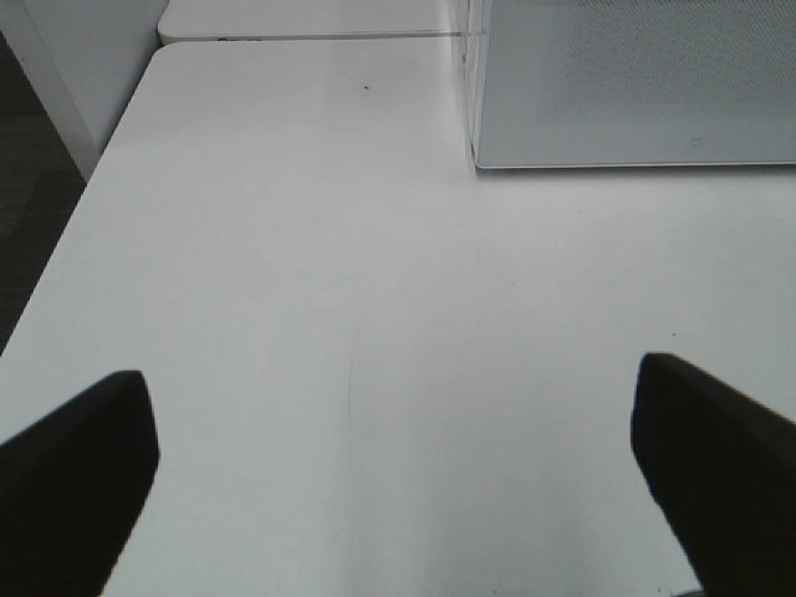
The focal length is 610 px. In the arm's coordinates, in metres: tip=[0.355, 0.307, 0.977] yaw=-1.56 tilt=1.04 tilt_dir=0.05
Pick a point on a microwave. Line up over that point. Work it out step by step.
Microwave: at (576, 83)
Going straight down, the gripper lands: below the picture
Offset right in the picture ≈ 0.128 m
Offset up in the picture ≈ 0.344 m
Picture right, in the arm's axes = (cos(yaw), sin(yaw)) = (cos(-1.56), sin(-1.56)) = (0.011, -1.000)
Picture up, in the arm's axes = (-sin(yaw), cos(yaw)) = (1.000, 0.011)
Move = offset right × picture right + offset up × picture up = 0.128 × (0.011, -1.000) + 0.344 × (1.000, 0.011) = (0.345, -0.124) m
Target = tip + move = (0.355, 0.307) + (0.345, -0.124) = (0.700, 0.183) m
Distance to move = √(0.345² + (-0.124)²) = 0.367 m
Lined up to begin with (within 0.02 m)? 0.367 ≥ 0.02, so no
